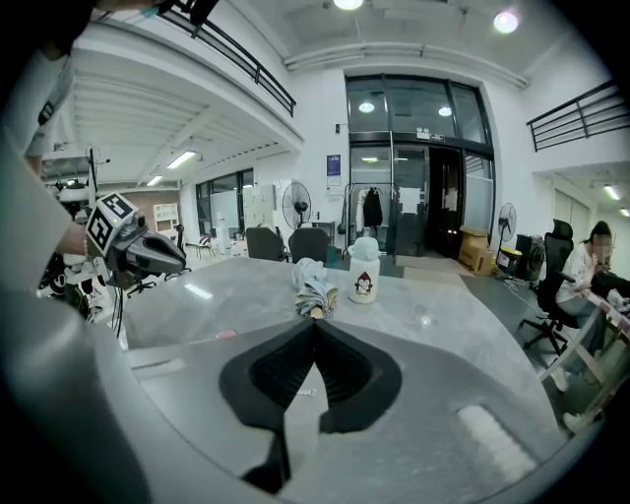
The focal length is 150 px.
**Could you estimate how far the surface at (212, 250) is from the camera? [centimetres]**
397.0 centimetres

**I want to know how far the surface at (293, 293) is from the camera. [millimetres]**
462 millimetres

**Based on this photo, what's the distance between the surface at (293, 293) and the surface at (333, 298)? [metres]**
0.159 metres

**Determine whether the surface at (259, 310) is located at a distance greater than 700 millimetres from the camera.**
no

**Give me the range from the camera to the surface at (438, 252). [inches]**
116.8 inches

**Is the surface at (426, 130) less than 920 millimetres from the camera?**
no

